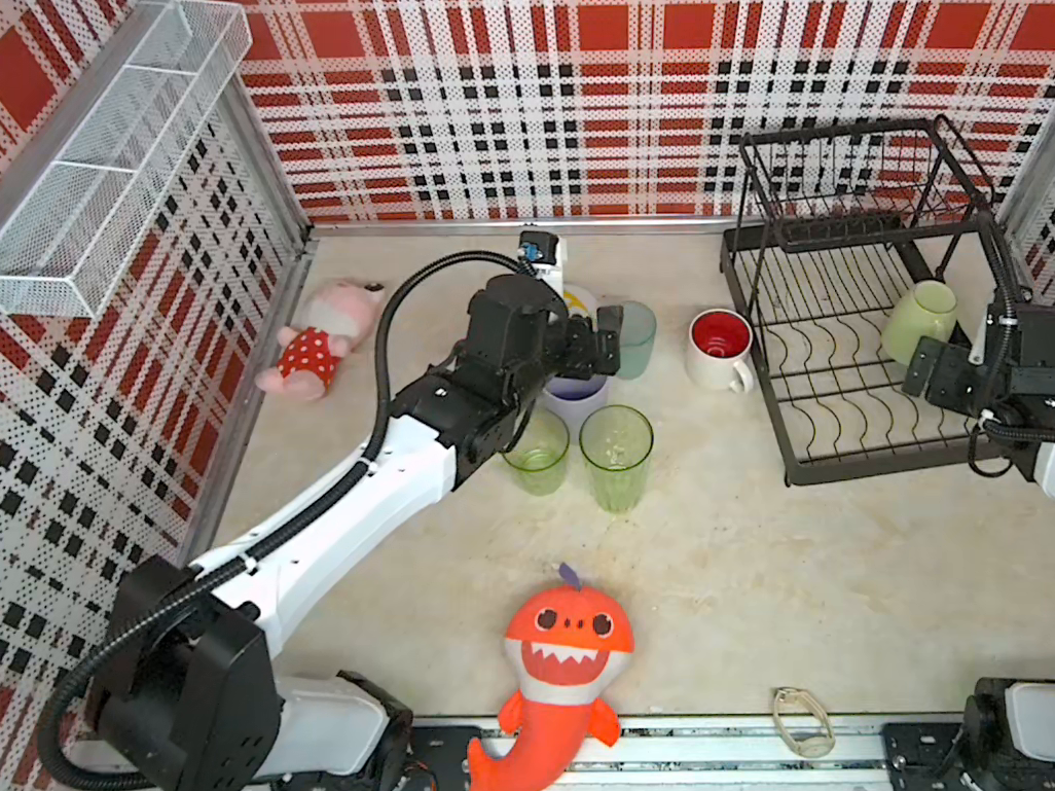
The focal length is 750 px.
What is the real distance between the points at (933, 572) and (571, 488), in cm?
44.3
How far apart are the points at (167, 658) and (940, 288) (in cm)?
90.3
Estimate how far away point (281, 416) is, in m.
0.992
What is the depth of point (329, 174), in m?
1.192
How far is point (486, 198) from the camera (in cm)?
126.6
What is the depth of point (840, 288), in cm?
112.3
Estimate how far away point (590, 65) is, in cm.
105.7
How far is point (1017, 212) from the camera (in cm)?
121.9
